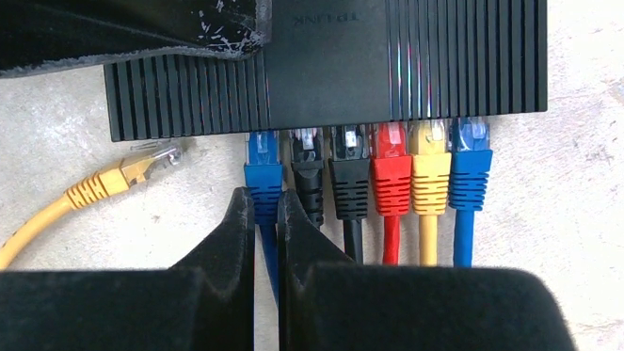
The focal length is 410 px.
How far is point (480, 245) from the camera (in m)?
0.161
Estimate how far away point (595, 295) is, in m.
0.165
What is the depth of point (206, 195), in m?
0.158
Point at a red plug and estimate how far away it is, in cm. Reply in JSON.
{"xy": [390, 156], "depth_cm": 13.9}
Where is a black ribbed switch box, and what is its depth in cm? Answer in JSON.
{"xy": [409, 40], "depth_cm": 12.6}
